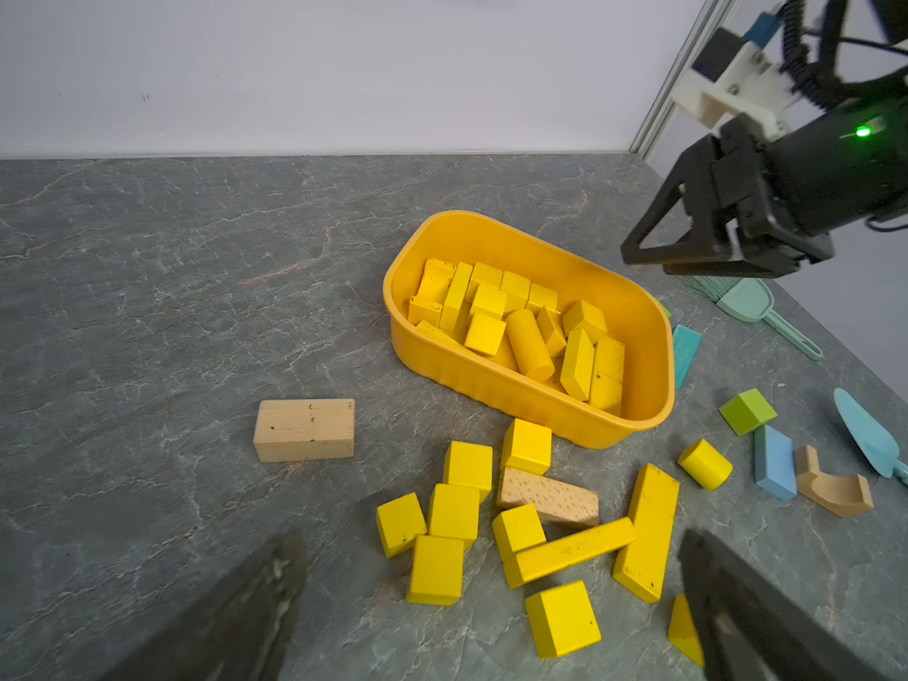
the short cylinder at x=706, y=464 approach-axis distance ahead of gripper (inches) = 6.9
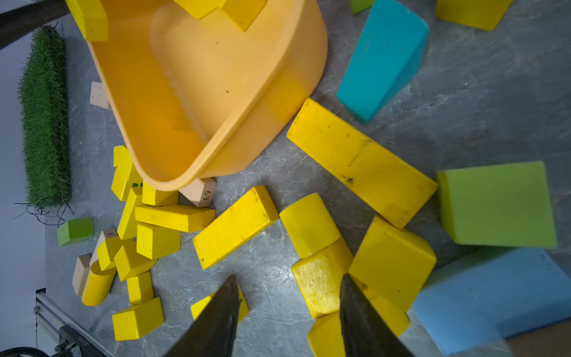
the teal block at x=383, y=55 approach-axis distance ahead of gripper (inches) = 2.1
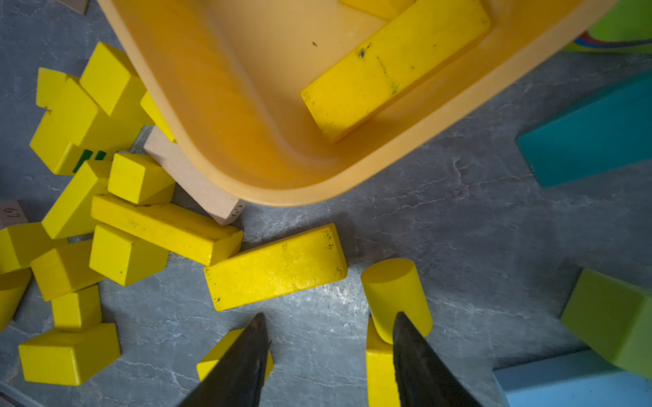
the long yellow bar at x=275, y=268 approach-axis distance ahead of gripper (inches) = 1.7
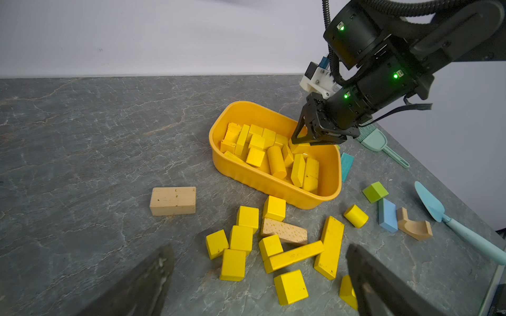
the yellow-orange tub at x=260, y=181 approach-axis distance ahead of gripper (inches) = 7.2
